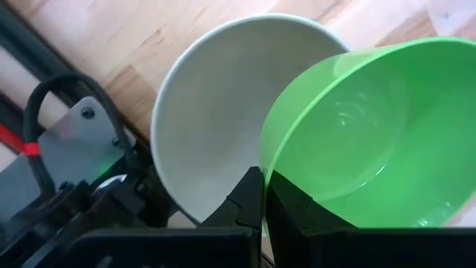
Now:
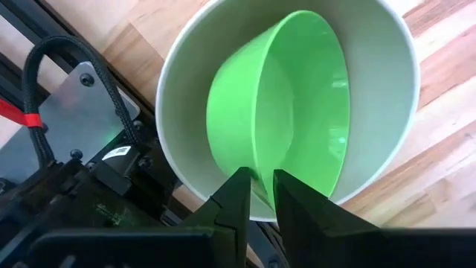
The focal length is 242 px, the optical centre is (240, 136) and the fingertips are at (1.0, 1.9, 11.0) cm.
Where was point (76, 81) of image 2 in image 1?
[77, 114]
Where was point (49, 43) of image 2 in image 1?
[56, 79]
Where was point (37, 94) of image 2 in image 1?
[38, 127]
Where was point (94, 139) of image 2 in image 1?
[87, 171]
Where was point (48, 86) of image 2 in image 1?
[45, 122]
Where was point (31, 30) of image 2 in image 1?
[38, 69]
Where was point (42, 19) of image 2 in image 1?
[49, 60]
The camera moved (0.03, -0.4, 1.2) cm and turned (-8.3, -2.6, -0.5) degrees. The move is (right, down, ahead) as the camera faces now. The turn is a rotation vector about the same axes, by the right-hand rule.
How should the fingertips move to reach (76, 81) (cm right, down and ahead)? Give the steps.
Same point in image 1: (77, 114)
Lens distortion: small
With the camera's turn undone = (77, 114) rotated by (8.3, 2.6, 0.5) degrees = (89, 78)
Parallax in x = 89 - 76 = 13 px
Pixels from centre = 89 - 240 = -151 px
Depth = (focal length * move right - pixels from centre * move ahead) / parallax = (242 * 0.03 - (-151) * 1.2) / 13 = (7.26 - (-181.2)) / 13 = 188.46 / 13 = 14.5 cm
Right of the camera = (x - centre x) * depth / focal length = (76 - 240) * 14.5 / 242 = -9.8 cm
Down from the camera = (y - centre y) * depth / focal length = (81 - 136) * 14.5 / 242 = -3.3 cm
From the fingertips = (right, down, depth) - fingertips = (-9.8, -3.3, 14.5) - (1.0, 1.9, 11.0) = (-10.8, -5.2, 3.5) cm
Would the fingertips close on that exact spot? no
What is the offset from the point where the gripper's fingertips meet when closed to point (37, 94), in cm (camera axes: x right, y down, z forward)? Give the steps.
Same point in image 1: (38, 127)
Lens distortion: small
With the camera's turn undone = (38, 127) rotated by (8.3, 2.6, 0.5) degrees = (53, 91)
Parallax in x = 53 - 37 = 16 px
Pixels from centre = 53 - 240 = -187 px
Depth = (focal length * move right - pixels from centre * move ahead) / parallax = (242 * 0.03 - (-187) * 1.2) / 16 = (7.26 - (-224.4)) / 16 = 231.66 / 16 = 14.5 cm
Right of the camera ≈ -12.4 cm
Down from the camera ≈ -2.5 cm
From the fingertips = (right, down, depth) - fingertips = (-12.4, -2.5, 14.5) - (1.0, 1.9, 11.0) = (-13.4, -4.4, 3.5) cm
Would the fingertips close on that exact spot? no
